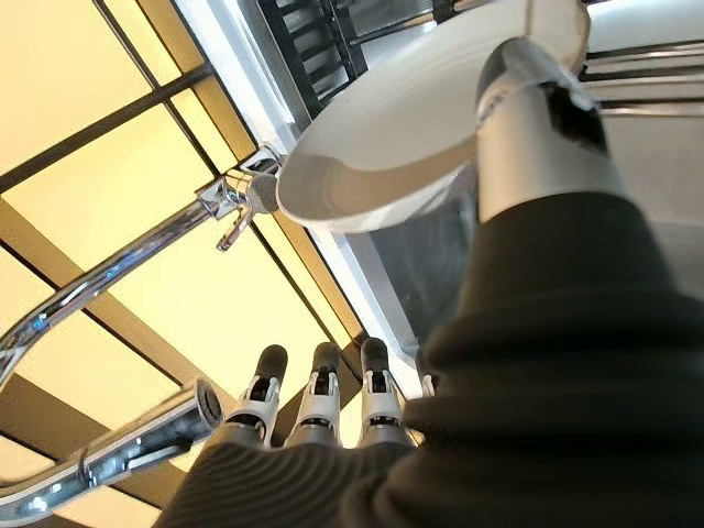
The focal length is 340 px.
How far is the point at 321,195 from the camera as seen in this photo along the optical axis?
0.242m

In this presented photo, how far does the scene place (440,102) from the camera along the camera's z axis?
0.251 meters

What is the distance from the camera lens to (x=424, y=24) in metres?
0.286

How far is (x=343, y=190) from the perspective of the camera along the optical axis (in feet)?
0.804

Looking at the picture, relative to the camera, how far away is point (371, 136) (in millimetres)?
271

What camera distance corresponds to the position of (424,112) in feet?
0.842

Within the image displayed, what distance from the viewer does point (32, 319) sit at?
29.6cm

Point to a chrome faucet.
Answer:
[136, 254]
